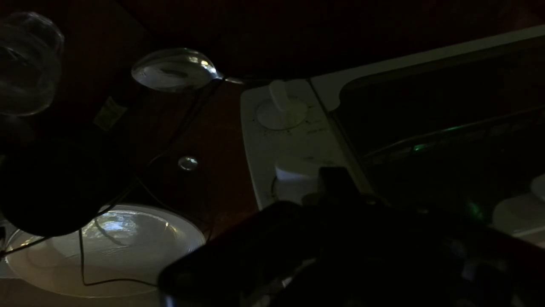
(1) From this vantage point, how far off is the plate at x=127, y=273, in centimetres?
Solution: That's 44 cm.
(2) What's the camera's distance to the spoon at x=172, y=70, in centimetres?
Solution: The camera is 25 cm from the spoon at x=172, y=70.
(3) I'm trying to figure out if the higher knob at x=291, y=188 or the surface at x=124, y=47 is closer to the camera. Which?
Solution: The higher knob at x=291, y=188, it seems.
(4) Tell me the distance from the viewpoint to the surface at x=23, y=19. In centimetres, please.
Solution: Depth: 21 cm.
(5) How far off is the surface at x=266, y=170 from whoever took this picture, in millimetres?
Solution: Somewhere near 207 mm.
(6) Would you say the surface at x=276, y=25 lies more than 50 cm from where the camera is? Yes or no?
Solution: No.
